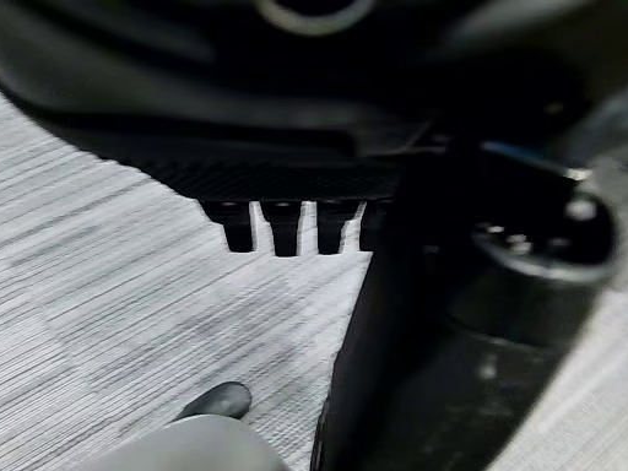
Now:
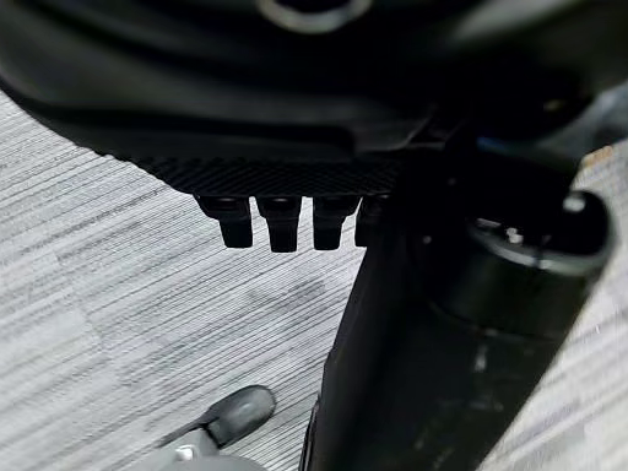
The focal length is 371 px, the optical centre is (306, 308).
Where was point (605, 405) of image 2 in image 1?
hidden
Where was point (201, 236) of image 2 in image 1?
[163, 239]
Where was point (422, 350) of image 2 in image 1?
on the gripper
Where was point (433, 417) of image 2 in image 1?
on the gripper
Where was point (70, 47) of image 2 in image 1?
on the gripper
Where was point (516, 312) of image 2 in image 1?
on the gripper
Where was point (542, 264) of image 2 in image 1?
on the gripper
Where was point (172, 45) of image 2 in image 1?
on the gripper
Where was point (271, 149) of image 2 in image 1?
on the gripper
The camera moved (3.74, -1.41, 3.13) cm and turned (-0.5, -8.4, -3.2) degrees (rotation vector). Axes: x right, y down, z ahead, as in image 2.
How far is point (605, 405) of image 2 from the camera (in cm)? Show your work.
In image 1: hidden, so can't triangulate
Depth ≈ 66.7 cm
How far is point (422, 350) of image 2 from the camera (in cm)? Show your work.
In image 1: it moves with the camera, so can't triangulate
Depth ≈ 6.4 cm
